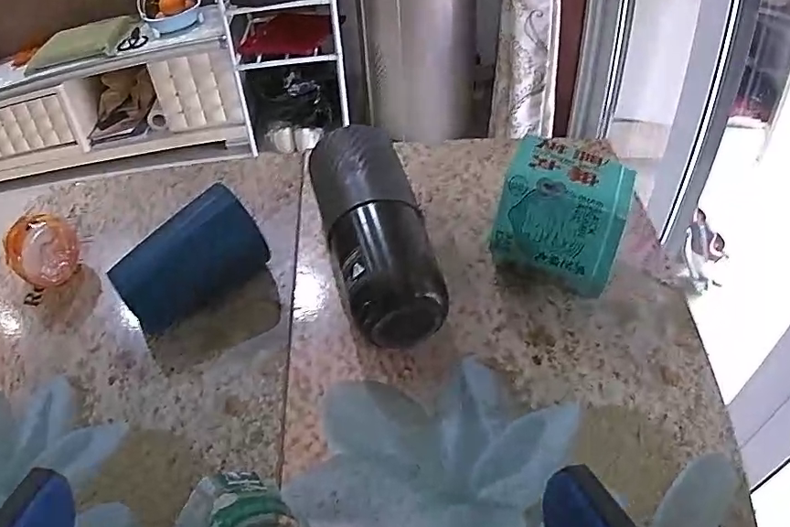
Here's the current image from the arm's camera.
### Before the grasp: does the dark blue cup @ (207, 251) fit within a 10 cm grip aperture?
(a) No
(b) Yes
(b)

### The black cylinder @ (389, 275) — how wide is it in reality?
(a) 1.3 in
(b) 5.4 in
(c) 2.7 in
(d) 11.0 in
(c)

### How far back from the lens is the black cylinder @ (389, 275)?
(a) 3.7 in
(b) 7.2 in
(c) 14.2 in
(c)

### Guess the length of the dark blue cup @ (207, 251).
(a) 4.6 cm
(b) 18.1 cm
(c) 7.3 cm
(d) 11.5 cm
(d)

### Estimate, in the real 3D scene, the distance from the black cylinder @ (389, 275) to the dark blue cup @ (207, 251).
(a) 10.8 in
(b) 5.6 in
(b)

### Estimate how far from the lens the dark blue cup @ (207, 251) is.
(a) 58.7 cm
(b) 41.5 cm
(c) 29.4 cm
(b)

